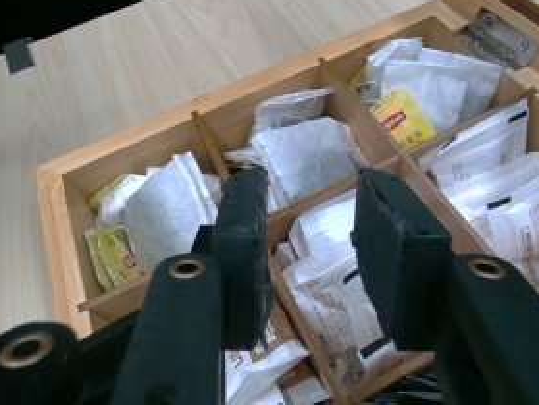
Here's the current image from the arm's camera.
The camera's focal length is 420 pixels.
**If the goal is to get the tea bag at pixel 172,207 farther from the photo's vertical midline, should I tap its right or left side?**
right

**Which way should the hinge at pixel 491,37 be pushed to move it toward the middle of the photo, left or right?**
left

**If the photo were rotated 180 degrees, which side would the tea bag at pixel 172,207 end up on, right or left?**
right

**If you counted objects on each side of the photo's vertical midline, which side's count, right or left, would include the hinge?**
right

